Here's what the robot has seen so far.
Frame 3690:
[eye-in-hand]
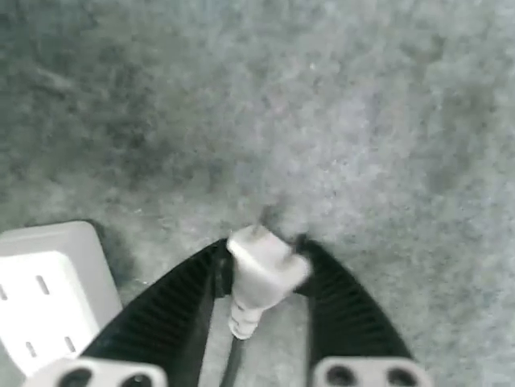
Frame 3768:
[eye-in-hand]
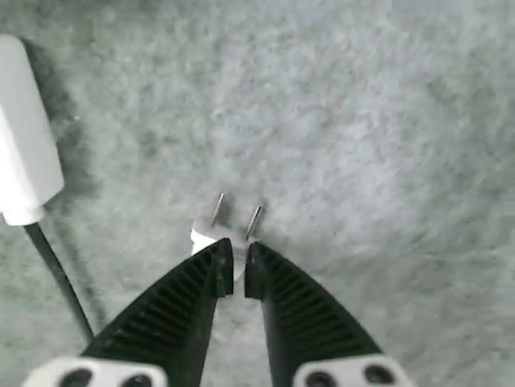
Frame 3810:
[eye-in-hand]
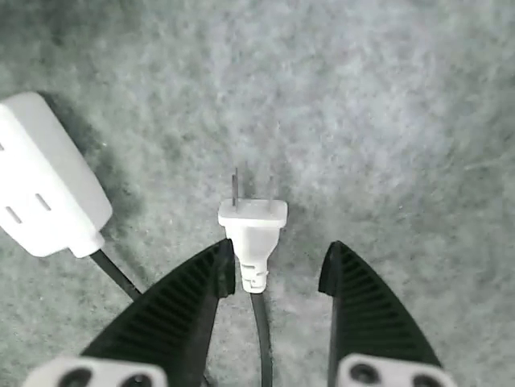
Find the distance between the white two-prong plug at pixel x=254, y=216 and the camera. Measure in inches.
5.4 inches
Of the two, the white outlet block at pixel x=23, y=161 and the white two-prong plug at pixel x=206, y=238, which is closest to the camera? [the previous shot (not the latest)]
the white outlet block
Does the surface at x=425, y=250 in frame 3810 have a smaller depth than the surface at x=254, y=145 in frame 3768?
no
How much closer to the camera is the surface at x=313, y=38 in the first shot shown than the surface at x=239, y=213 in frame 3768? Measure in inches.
1.3 inches
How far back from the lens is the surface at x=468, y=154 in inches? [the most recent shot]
5.3 inches
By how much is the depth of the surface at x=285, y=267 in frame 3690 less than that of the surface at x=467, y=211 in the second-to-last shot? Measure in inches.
0.9 inches
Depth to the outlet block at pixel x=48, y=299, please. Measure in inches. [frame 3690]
4.2 inches
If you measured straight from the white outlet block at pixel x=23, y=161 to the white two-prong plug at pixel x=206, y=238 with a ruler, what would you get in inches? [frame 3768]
2.5 inches
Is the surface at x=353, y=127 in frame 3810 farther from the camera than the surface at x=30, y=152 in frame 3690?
yes
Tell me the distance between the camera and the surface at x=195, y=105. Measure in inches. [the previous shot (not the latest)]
4.6 inches
